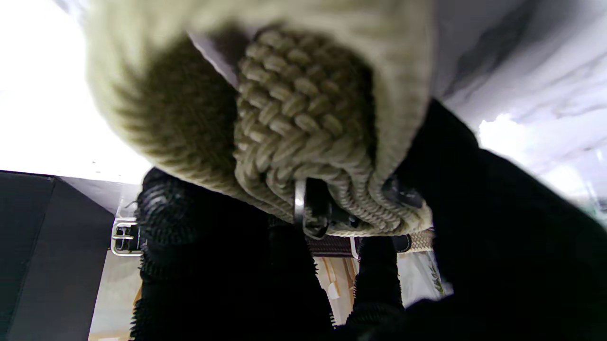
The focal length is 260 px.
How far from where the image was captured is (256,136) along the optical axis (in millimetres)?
58

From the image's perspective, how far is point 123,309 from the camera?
518mm

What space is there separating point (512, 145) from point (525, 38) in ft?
0.24

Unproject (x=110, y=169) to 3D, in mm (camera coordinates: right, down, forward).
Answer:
(-108, -2, 149)

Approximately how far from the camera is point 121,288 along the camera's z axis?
1.750 ft

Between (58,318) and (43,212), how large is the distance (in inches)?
3.42

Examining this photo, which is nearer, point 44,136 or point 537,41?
point 537,41

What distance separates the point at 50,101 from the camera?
87 mm

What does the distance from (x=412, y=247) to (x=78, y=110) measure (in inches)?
14.09

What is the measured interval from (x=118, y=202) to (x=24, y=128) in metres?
0.14

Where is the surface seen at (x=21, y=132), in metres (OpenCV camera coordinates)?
(-0.117, -0.017, 0.108)

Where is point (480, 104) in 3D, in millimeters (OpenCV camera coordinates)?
(63, -24, 88)

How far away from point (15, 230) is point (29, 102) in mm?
104

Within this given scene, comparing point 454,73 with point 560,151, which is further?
point 560,151

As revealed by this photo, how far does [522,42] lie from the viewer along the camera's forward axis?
0.06m

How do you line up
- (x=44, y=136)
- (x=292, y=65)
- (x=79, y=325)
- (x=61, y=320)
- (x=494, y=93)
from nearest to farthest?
(x=292, y=65) → (x=494, y=93) → (x=44, y=136) → (x=61, y=320) → (x=79, y=325)

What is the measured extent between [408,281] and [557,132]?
3.930 feet

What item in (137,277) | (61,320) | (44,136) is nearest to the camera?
(44,136)

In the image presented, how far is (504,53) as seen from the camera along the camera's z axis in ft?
0.22

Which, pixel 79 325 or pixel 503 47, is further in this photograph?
pixel 79 325

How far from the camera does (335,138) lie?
0.06 m

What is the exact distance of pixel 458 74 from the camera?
7.4 centimetres

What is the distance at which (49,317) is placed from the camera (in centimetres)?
16.9
